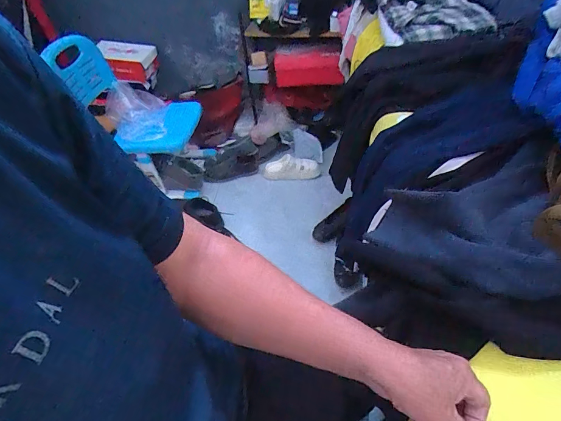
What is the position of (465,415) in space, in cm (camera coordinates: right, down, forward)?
(19.3, 21.4, 35.9)

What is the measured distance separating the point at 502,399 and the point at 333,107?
4.437 feet

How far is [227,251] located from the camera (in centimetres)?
35.3

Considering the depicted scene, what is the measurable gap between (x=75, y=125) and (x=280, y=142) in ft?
5.034

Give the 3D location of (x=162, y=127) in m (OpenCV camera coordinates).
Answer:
(-0.516, -0.364, 1.491)

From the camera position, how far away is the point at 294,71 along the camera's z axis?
1581 mm

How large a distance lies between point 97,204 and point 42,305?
0.071 metres

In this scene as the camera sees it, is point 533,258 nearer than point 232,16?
Yes

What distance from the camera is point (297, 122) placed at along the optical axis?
5.912 feet

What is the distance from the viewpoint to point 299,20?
1.423 meters

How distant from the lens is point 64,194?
19.5cm

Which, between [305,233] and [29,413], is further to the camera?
[305,233]

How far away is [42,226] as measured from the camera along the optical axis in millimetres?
179

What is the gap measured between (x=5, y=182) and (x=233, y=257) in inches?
8.39

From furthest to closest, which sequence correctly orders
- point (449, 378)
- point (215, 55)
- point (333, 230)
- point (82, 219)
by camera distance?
point (215, 55) > point (333, 230) > point (449, 378) > point (82, 219)

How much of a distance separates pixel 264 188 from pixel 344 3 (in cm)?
84.1

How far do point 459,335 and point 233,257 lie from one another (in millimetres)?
325

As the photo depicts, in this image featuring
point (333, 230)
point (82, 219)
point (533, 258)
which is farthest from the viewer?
point (333, 230)

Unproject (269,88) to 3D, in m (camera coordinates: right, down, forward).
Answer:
(-0.053, -0.605, 1.691)

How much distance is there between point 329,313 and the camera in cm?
35.2

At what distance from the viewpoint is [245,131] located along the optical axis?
71.41 inches

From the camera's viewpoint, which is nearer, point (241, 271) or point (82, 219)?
point (82, 219)

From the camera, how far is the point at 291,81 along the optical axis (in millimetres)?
1622
